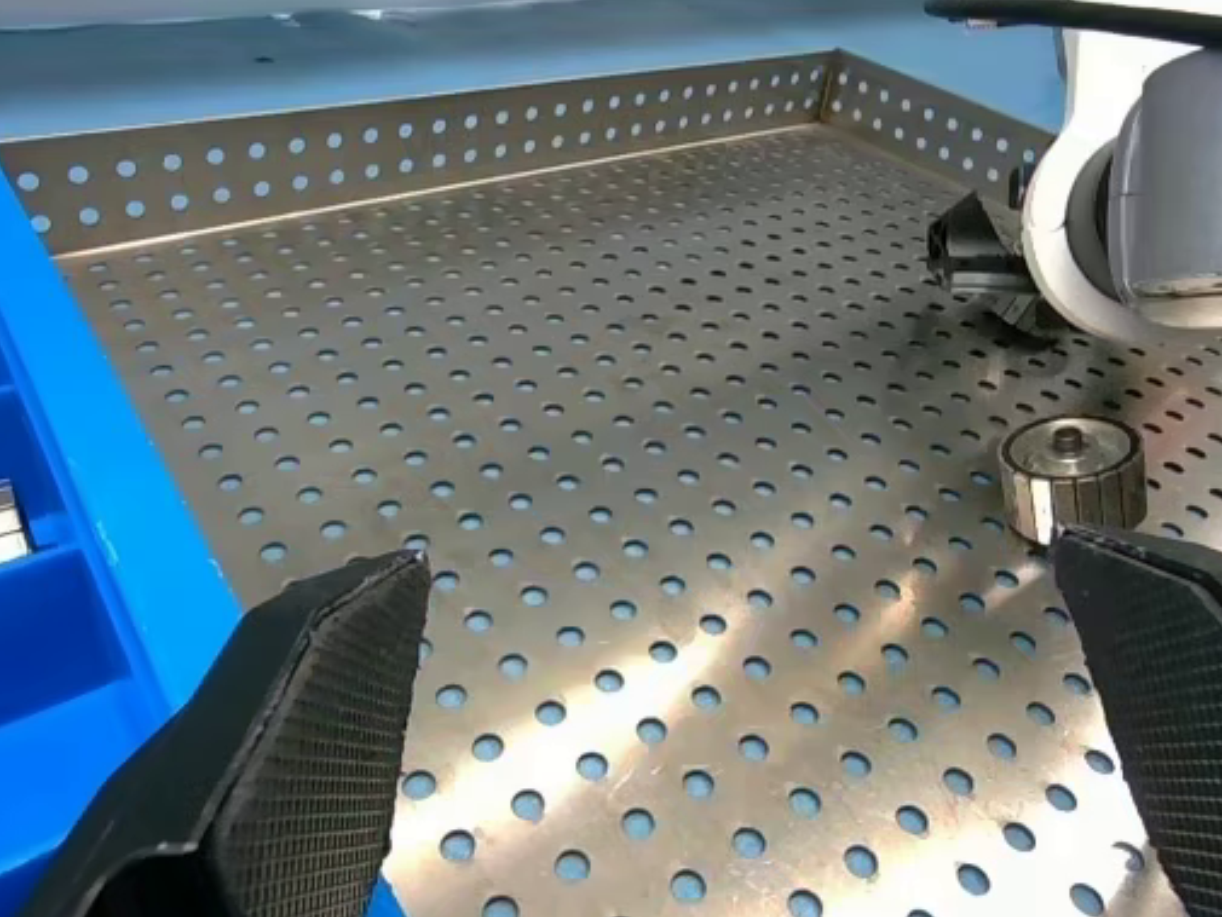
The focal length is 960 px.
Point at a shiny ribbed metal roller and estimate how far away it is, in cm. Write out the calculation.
Position in the image: (1070, 468)
Endpoints: (1005, 486), (1142, 470)
Size in pixels = sqrt((1142 - 1005)^2 + (486 - 470)^2) = 138 px
True size: about 3.5 cm
Depth = focal length * true size / size in pixels = 960 * 3.5 / 138 = 24.3 cm
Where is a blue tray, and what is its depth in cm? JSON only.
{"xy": [27, 673], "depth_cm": 17.0}
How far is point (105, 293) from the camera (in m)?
0.307
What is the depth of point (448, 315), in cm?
32.3
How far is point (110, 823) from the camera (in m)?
0.061
